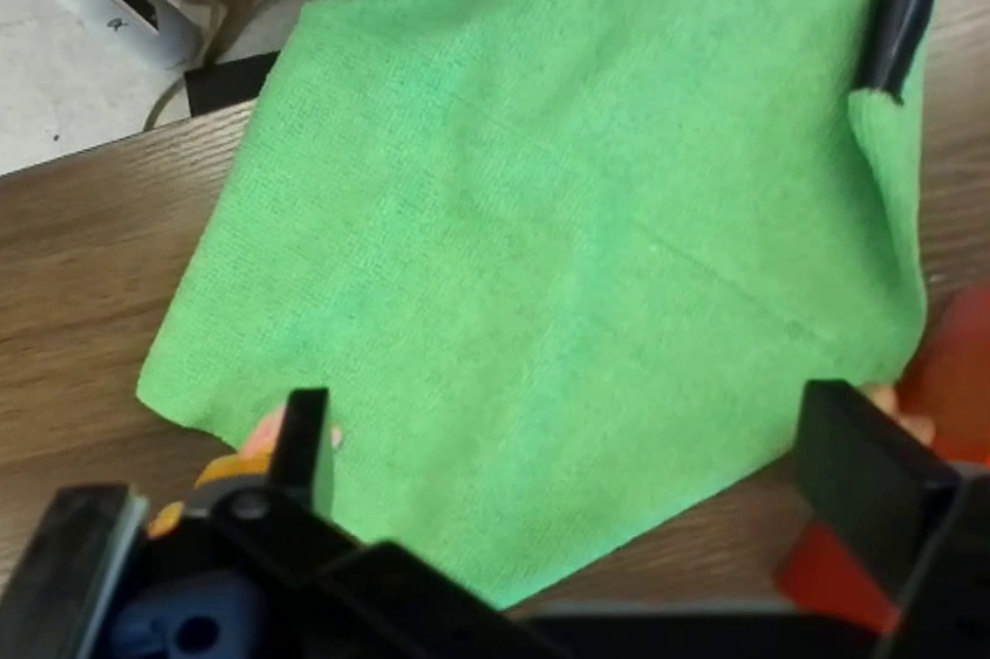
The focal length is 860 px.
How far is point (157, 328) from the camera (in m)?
0.322
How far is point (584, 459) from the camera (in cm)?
28.8
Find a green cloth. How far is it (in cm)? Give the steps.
Location: (564, 227)
Edge pixels: (195, 254), (919, 254)
Apparent size = 919 − 195 = 724 px
True size ≈ 23.9 cm
Depth = focal length × true size ÷ apparent size = 860 × 23.9 ÷ 724 = 28.4 cm
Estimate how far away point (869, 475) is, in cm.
13.7
